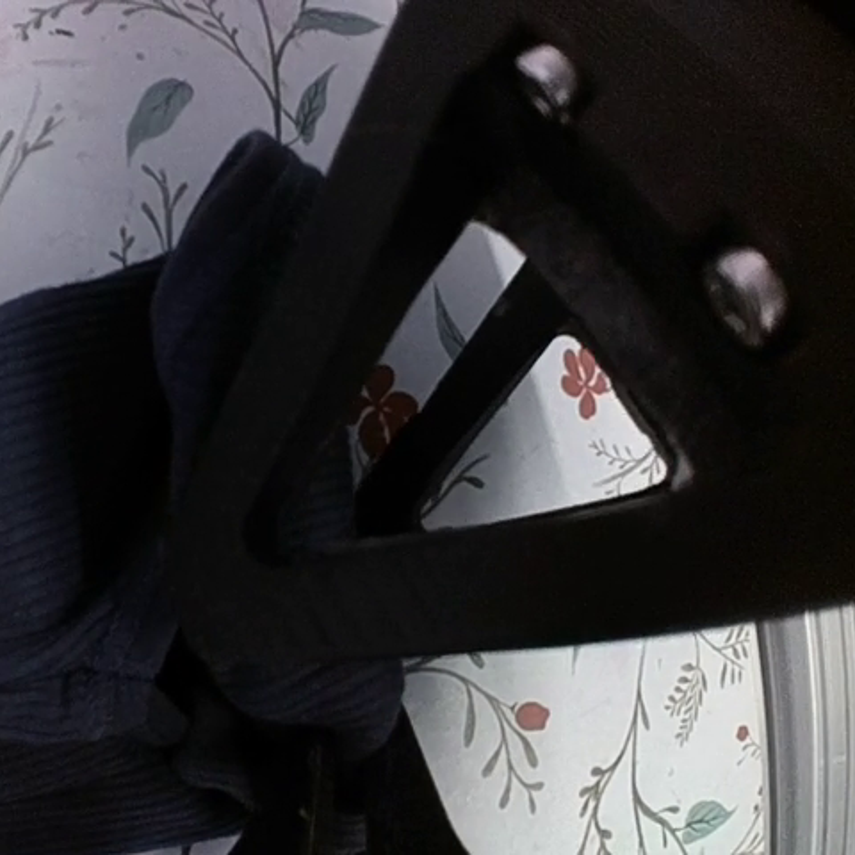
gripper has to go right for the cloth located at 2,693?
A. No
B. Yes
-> A. No
